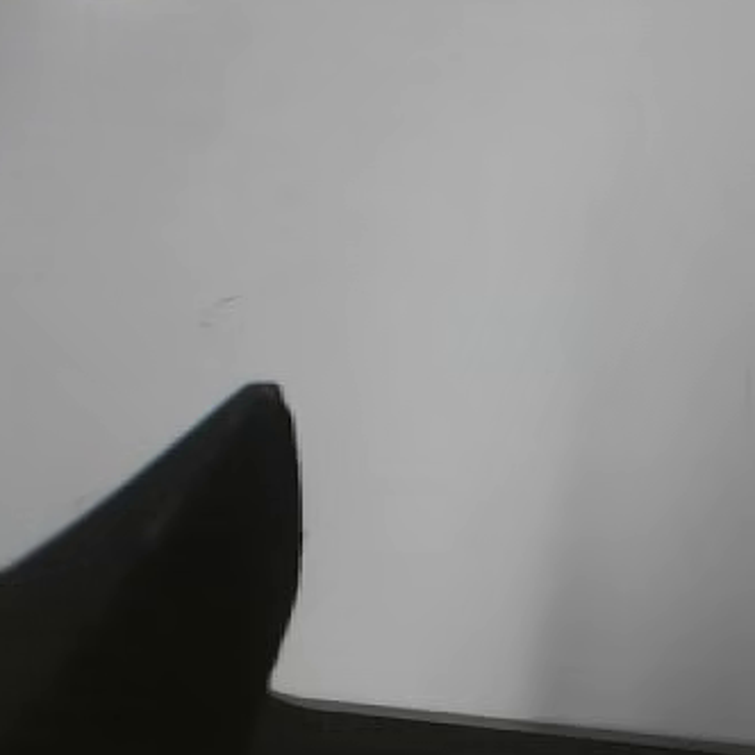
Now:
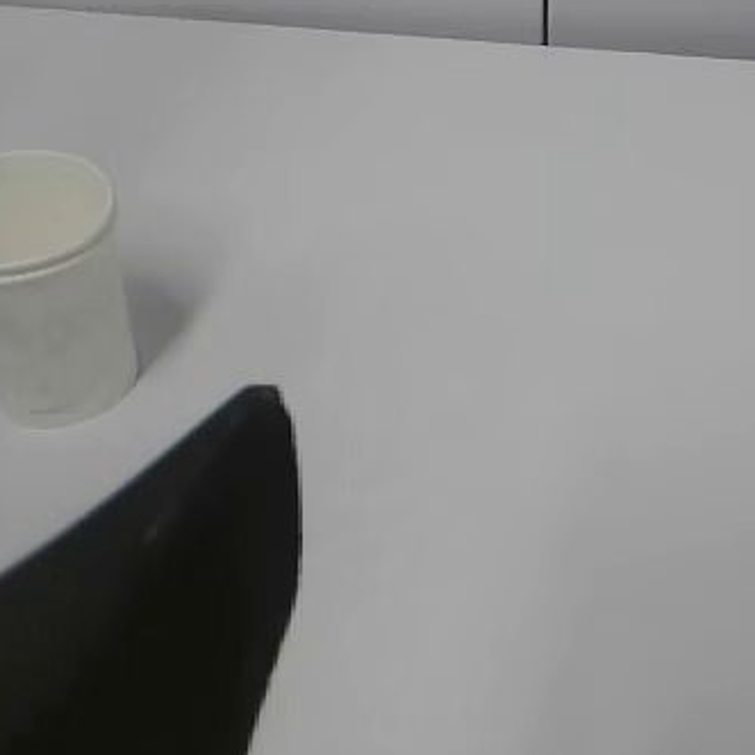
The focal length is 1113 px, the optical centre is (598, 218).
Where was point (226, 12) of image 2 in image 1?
out of view
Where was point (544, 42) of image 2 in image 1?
out of view
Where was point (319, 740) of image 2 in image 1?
[389, 265]
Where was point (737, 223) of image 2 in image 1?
out of view
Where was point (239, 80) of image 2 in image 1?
out of view
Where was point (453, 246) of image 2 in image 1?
out of view
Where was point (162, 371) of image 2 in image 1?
out of view
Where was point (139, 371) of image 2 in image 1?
out of view
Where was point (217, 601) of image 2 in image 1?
on the gripper
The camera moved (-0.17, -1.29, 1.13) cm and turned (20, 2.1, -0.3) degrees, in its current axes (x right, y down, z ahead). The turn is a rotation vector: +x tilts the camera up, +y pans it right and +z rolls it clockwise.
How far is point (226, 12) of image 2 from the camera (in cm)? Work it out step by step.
Same point in image 1: out of view, so can't triangulate
Depth ≈ 74.2 cm
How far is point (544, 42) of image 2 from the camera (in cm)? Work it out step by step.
Same point in image 1: out of view, so can't triangulate
Depth ≈ 74.6 cm
